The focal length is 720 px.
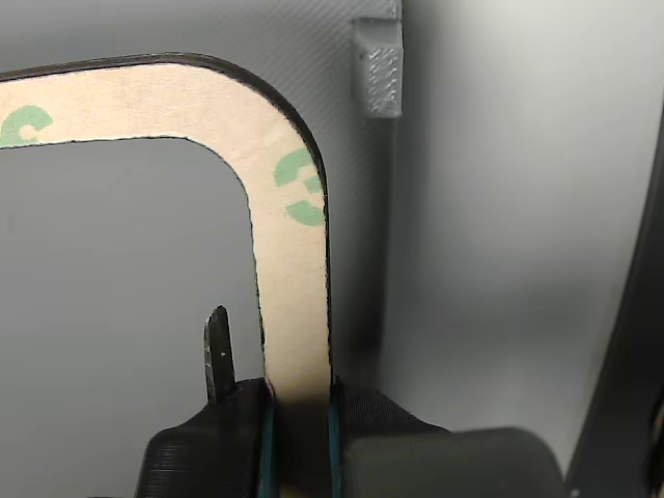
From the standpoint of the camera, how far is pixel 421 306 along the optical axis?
0.723 ft

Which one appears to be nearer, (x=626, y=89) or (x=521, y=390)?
(x=626, y=89)

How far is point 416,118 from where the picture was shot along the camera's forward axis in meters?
0.19

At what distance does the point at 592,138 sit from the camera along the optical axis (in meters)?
0.19

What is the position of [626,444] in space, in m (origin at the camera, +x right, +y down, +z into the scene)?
(0.109, 0.069, 0.248)

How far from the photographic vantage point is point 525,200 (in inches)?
7.82

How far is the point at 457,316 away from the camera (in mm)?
222

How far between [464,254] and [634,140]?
0.06m

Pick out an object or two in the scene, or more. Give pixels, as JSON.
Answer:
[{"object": "box floor", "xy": [126, 311]}]

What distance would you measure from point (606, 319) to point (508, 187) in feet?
0.20

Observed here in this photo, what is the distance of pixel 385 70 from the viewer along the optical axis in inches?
4.33

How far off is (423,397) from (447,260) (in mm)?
55

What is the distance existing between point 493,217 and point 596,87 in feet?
0.16

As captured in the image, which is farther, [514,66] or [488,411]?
[488,411]

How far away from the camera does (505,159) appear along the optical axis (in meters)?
0.19

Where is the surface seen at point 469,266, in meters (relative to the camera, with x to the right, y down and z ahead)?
(0.037, 0.000, 0.212)

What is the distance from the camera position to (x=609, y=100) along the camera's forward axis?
7.10 inches
